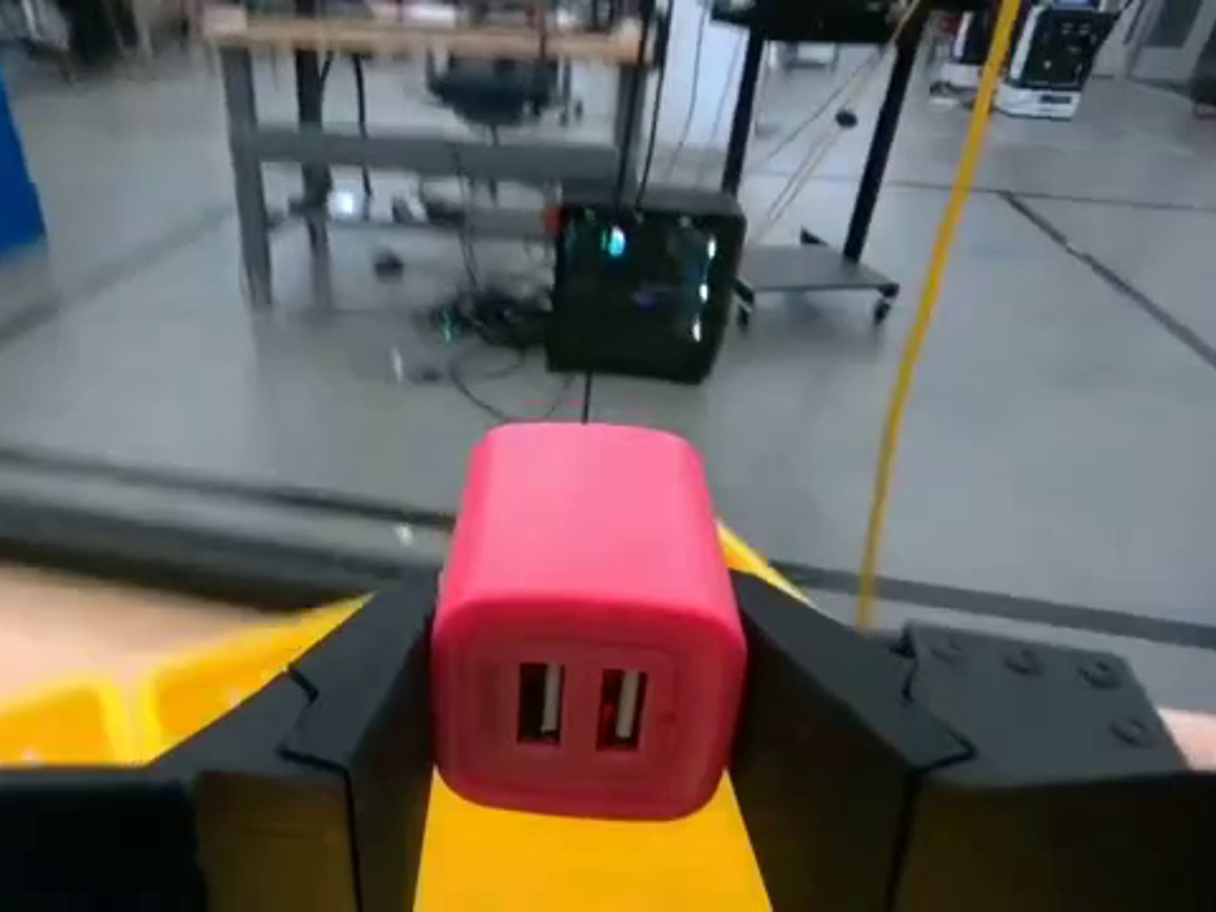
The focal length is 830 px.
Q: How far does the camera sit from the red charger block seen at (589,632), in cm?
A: 8.1
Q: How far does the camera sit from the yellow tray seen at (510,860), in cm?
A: 19.4
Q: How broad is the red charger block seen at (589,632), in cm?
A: 3.0
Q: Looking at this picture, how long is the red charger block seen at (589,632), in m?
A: 0.048
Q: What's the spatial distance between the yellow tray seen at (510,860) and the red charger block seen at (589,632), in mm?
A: 138
